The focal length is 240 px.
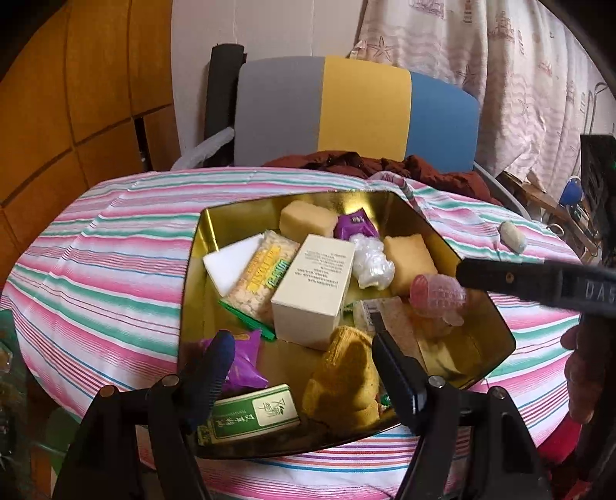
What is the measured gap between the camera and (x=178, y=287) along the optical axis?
0.833 feet

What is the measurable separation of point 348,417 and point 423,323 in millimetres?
126

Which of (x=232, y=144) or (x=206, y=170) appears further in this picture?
(x=232, y=144)

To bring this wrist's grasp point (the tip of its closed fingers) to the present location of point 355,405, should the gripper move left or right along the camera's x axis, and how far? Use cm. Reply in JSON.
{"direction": "right", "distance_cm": 3.1}

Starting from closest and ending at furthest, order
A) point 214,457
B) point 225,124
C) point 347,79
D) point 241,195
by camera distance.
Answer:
point 214,457
point 241,195
point 347,79
point 225,124

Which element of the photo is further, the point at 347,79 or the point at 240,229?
the point at 347,79

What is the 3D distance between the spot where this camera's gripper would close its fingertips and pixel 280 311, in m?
0.049

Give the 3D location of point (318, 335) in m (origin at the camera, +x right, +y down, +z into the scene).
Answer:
(0.012, 0.052, 0.183)

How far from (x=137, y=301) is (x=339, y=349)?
0.804 ft

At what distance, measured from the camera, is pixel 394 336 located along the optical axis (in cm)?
18.3

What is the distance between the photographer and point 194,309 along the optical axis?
19.3 cm

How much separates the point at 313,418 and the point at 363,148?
994mm

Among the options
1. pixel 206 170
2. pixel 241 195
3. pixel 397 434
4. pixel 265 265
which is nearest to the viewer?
pixel 397 434

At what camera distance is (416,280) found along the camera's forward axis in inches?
8.50

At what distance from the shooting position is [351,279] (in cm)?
26.4

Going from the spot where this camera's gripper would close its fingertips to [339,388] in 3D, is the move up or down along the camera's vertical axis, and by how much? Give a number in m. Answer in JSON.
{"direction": "down", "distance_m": 0.033}

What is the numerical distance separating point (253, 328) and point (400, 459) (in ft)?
0.578

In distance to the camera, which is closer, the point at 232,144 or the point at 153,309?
the point at 153,309

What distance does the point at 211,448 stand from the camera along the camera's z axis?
11.1 centimetres

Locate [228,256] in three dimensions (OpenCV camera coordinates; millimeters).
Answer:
(-82, -14, 254)

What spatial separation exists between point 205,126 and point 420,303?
1.226m

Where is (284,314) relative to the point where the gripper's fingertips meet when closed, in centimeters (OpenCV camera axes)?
(-1.3, 0.0, 4.8)

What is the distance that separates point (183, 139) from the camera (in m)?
1.199

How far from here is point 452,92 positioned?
68.6cm

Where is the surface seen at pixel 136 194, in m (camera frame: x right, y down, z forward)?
(-0.390, -0.177, 0.438)

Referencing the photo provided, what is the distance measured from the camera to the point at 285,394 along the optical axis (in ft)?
0.468

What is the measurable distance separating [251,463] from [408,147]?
1.097 metres
